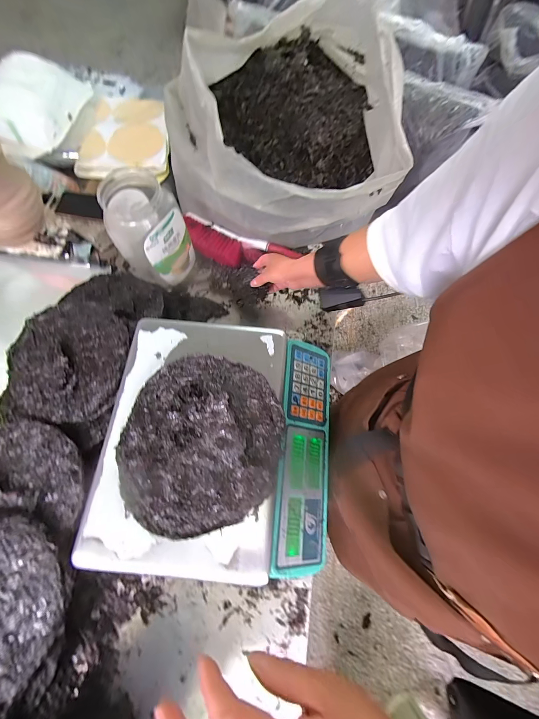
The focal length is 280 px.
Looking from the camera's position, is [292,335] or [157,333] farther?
[292,335]

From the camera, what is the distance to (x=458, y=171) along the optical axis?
9.55 inches

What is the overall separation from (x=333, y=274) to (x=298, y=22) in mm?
765

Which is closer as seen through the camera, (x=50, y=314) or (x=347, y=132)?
(x=50, y=314)

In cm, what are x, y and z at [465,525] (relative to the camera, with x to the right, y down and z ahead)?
(12.2, 10.3, 17.5)

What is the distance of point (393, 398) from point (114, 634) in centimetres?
58.1

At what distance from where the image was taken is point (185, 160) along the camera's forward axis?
56.9 cm

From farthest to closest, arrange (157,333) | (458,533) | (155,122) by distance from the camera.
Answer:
(155,122)
(157,333)
(458,533)

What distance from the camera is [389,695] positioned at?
92.2cm

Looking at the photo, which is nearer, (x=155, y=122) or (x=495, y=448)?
(x=495, y=448)

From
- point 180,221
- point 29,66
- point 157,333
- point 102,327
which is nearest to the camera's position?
point 157,333

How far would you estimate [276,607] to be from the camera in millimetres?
472

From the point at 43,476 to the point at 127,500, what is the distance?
0.641ft

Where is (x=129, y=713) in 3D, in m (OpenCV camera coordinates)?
(-0.216, 0.544, 0.433)

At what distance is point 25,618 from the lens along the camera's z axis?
36.2 centimetres

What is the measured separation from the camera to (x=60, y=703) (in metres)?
0.43

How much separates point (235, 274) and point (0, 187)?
60.3 cm

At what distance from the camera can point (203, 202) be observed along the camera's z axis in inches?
26.31

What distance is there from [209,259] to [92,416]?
0.46m

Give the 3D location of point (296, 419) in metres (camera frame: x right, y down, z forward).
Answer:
(0.041, 0.091, 0.424)

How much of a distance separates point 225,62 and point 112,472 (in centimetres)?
92.5

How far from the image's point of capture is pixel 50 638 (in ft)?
1.18

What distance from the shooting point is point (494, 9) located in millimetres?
1408
